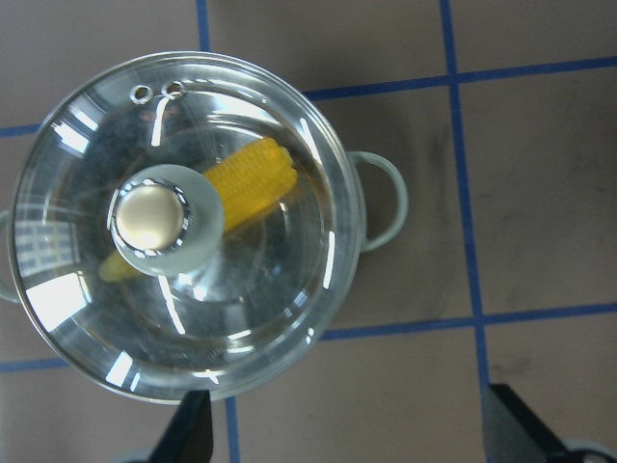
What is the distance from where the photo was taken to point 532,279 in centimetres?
41.3

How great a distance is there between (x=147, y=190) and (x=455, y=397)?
1.085ft

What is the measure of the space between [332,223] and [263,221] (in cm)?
6.1

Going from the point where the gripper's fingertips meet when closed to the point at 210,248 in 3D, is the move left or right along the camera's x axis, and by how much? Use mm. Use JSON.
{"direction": "left", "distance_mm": 72}

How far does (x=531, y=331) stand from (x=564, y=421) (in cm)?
8.6

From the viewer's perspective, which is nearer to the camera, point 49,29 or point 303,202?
point 303,202

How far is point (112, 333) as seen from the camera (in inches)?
12.62

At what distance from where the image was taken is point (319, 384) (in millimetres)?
417

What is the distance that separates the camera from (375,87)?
42.7 cm

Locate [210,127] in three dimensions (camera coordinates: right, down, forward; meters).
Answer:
(-0.079, -0.077, 0.341)

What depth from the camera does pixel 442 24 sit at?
0.427 m

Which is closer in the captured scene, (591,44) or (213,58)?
(213,58)

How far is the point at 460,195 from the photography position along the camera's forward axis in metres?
0.419

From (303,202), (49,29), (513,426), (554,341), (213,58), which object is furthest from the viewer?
(49,29)

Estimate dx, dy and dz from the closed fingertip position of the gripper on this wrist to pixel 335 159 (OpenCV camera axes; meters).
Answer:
(0.004, -0.107, 0.144)

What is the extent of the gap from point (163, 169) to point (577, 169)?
0.370 meters

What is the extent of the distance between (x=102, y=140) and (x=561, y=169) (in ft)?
1.299

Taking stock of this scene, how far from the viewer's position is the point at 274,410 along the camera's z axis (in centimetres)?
41.8

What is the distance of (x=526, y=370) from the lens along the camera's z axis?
409 millimetres

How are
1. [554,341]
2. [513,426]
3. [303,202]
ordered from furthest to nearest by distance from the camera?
[554,341], [303,202], [513,426]

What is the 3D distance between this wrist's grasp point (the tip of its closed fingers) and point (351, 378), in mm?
269

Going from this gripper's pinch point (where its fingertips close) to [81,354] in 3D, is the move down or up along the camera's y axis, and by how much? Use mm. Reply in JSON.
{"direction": "down", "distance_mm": 25}

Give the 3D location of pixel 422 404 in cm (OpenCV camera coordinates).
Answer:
(10.0, 16.3, 41.2)

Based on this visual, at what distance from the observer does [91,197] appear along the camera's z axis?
1.077 feet

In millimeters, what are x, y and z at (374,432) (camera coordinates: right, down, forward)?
(56, 189, 413)

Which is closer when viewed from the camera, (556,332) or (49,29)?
(556,332)

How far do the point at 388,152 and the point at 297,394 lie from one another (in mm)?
243
